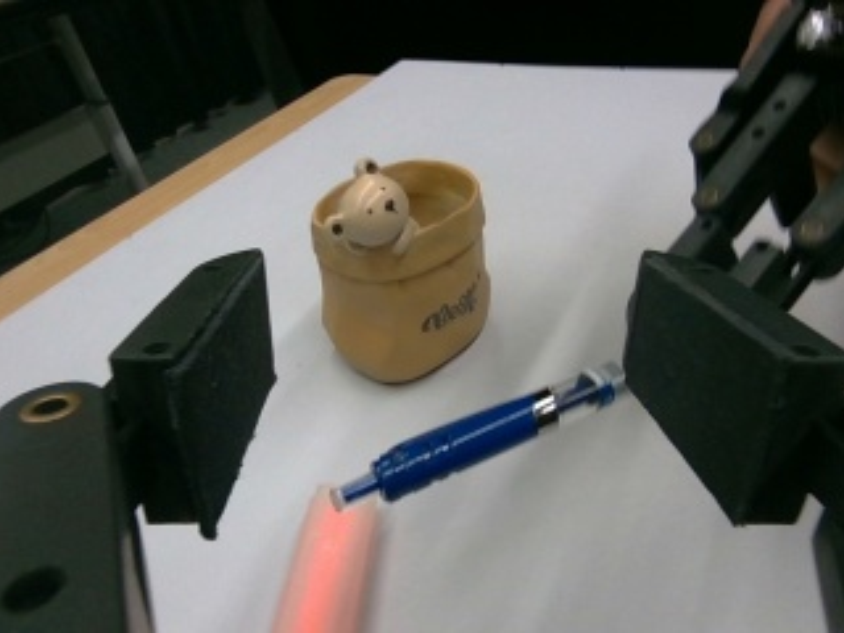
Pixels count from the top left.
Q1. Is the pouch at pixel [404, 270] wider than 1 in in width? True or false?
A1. true

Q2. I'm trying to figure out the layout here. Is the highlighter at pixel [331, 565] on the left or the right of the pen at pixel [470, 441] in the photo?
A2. left

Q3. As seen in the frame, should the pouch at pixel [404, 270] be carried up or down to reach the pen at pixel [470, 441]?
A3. down

